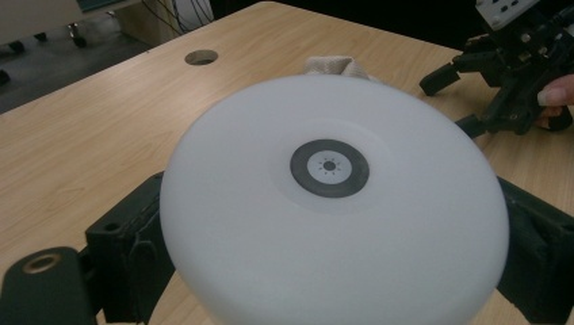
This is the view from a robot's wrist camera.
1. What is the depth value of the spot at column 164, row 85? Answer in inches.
15.2
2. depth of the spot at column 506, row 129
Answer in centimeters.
27.0
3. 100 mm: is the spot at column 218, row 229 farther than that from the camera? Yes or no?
No.
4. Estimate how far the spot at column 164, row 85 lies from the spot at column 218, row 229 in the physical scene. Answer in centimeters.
37.2
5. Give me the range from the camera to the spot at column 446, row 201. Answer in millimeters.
67
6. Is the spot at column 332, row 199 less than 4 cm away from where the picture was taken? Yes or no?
No.
